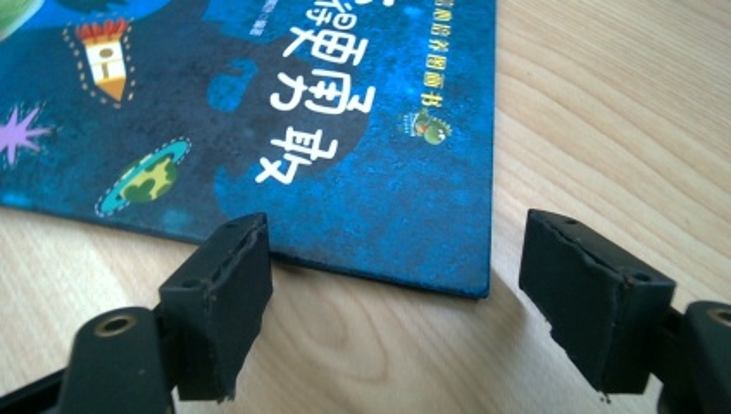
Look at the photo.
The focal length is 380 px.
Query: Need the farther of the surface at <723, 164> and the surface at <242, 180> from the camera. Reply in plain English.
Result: I'd go with the surface at <723, 164>.
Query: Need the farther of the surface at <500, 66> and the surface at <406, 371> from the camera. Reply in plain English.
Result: I'd go with the surface at <500, 66>.
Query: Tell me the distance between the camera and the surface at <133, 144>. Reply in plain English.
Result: It's 102 mm away.
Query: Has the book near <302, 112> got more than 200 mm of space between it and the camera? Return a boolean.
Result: false
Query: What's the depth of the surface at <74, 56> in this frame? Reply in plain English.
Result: Approximately 123 mm.
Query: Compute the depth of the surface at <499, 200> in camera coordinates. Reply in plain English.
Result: That's 116 mm.
